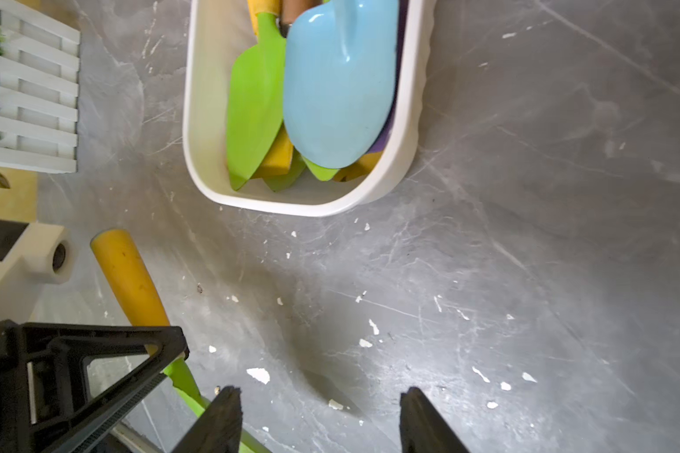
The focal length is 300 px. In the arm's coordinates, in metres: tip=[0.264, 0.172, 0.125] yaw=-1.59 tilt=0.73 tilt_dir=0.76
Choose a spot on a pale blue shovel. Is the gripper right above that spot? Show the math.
Pale blue shovel: pixel (343, 37)
Going straight down, the gripper lands at: (412, 321)
Offset right in the picture ≈ -0.026 m
Offset up in the picture ≈ 0.159 m
Picture right, in the arm's axes = (cos(yaw), sin(yaw)) = (cos(-1.59), sin(-1.59)) = (-0.019, -1.000)
Picture up, in the arm's axes = (-sin(yaw), cos(yaw)) = (1.000, -0.019)
Move = offset right × picture right + offset up × picture up = -0.026 × (-0.019, -1.000) + 0.159 × (1.000, -0.019) = (0.159, 0.023) m
Goal = tip + move = (0.264, 0.172) + (0.159, 0.023) = (0.423, 0.195) m
Length of the move = √(0.159² + 0.023²) = 0.161 m
Lined up (within 0.02 m)? 0.161 ≥ 0.02, so no
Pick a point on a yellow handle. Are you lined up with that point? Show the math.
Yellow handle: pixel (114, 247)
Going straight down, the gripper lands at: (412, 321)
Offset right in the picture ≈ -0.176 m
Offset up in the picture ≈ 0.044 m
Picture right, in the arm's axes = (cos(yaw), sin(yaw)) = (cos(-1.59), sin(-1.59)) = (-0.019, -1.000)
Picture up, in the arm's axes = (-sin(yaw), cos(yaw)) = (1.000, -0.019)
Move = offset right × picture right + offset up × picture up = -0.176 × (-0.019, -1.000) + 0.044 × (1.000, -0.019) = (0.047, 0.175) m
Goal = tip + move = (0.264, 0.172) + (0.047, 0.175) = (0.311, 0.347) m
Length of the move = √(0.047² + 0.175²) = 0.181 m
Lined up (within 0.02 m)? 0.181 ≥ 0.02, so no
